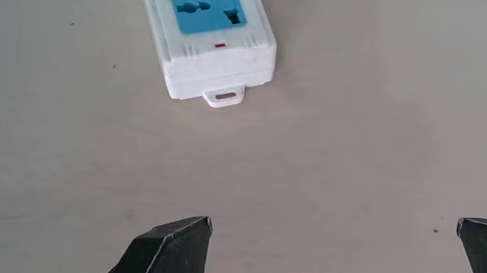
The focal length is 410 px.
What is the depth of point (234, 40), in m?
0.200
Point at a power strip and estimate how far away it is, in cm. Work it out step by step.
Location: (216, 45)
Opposite edges: (152, 29), (261, 1)
Span in the image = √((261 - 152)² + (29 - 1)²) = 113 px
True span ≈ 5.7 cm
Depth = focal length × true span / span in the image = 410 × 5.7 / 113 = 20.7 cm
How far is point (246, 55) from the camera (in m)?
0.204
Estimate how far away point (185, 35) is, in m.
0.195
